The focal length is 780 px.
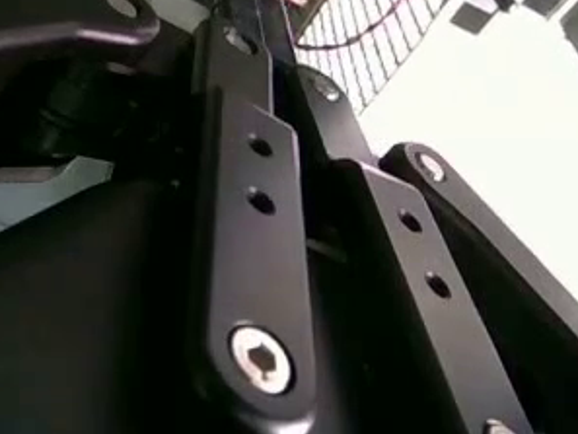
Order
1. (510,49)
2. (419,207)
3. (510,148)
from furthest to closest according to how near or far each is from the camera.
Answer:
(510,148)
(510,49)
(419,207)

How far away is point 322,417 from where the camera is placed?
82 mm

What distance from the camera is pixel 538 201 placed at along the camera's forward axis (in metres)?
0.497

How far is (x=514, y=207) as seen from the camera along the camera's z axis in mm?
498

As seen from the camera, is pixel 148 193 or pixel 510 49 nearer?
pixel 148 193

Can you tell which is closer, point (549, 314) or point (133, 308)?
point (133, 308)

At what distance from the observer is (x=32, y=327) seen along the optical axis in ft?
0.227

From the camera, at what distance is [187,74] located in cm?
11.9

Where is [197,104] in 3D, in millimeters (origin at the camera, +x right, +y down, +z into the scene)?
(-13, -16, 105)

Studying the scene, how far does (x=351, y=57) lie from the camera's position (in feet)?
0.849

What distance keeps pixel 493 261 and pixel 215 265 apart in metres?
0.057

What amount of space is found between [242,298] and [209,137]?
0.027 metres

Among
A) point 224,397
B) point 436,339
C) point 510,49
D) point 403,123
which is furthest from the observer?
point 510,49

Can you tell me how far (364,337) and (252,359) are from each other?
0.089ft

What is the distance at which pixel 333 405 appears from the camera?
85 millimetres

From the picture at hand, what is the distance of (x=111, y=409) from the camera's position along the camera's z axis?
0.068m

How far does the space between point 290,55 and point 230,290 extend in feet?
0.241

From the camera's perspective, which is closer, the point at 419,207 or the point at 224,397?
the point at 224,397

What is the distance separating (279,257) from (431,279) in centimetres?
2.4

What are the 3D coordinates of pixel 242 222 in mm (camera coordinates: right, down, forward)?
(-5, 1, 85)

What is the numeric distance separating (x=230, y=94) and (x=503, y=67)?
0.345m

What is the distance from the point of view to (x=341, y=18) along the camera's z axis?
0.290m

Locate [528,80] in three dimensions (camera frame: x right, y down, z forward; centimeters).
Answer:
(12.7, -7.4, 43.1)
